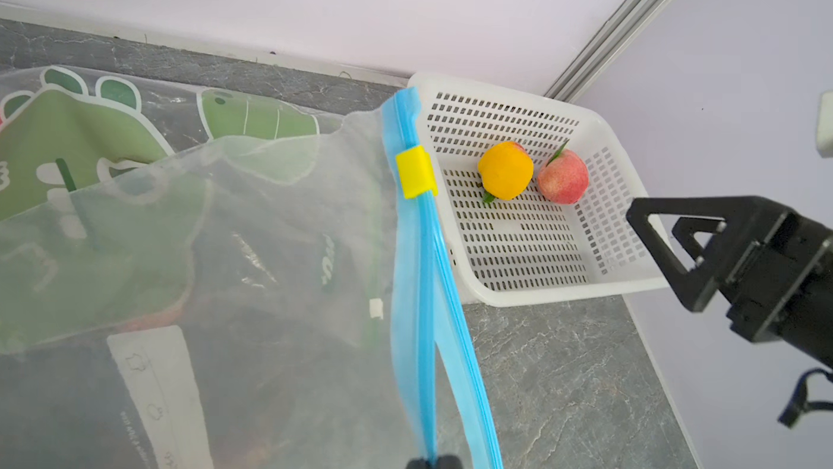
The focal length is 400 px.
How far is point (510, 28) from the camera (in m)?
0.605
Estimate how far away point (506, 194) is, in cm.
53.5
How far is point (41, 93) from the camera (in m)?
0.270
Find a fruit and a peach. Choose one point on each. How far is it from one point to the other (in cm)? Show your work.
Fruit: pixel (507, 163), depth ≈ 51.7 cm
Peach: pixel (562, 181), depth ≈ 56.6 cm
Gap in the image plane ≈ 8.9 cm
Depth gap = 56.6 - 51.7 = 4.9 cm
Straight-line distance = sqrt(gap in the image plane^2 + depth gap^2) = sqrt(8.9^2 + 4.9^2) = 10.2 cm
